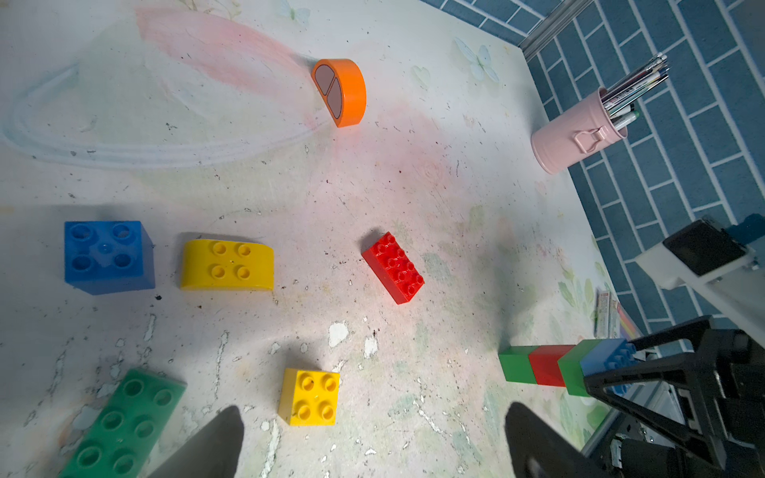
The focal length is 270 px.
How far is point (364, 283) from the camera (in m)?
0.268
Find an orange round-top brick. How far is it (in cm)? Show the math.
Position in the image: (345, 91)
Endpoints: (323, 100), (363, 79)
Size in pixels = sqrt((363 - 323)**2 + (100 - 79)**2) = 45 px
True size ~ 4.9 cm
Distance from the camera = focal length * true size / size in pixels = 270 * 4.9 / 45 = 29.4 cm
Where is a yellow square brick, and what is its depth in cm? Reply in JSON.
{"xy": [310, 397], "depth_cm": 18.1}
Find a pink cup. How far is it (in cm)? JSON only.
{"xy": [575, 140], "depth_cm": 48.7}
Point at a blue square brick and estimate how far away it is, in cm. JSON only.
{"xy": [107, 257], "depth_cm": 14.9}
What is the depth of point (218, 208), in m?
0.220
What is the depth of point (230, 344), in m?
0.199
